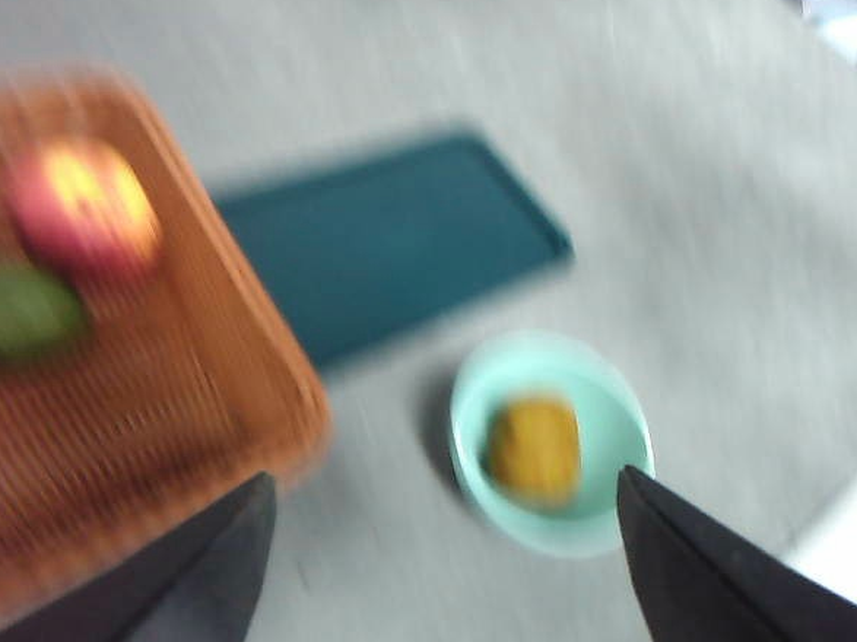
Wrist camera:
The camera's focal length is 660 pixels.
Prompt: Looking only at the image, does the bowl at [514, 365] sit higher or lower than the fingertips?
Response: higher

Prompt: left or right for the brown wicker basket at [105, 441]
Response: left

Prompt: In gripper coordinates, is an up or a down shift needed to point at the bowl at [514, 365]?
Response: down

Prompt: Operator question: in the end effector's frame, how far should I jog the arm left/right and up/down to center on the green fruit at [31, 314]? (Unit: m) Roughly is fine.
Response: left 0.21 m, down 0.04 m

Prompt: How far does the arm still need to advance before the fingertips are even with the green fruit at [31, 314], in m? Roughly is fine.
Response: approximately 0.20 m

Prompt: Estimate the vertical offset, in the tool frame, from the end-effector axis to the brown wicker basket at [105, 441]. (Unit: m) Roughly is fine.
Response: down 0.11 m

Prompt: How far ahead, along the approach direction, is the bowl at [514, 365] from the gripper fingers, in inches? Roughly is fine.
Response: approximately 11 in

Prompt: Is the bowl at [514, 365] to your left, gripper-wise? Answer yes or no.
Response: no

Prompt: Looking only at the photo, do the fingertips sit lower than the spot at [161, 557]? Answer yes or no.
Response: no

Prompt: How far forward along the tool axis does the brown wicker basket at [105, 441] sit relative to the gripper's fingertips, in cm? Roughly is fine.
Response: approximately 20 cm

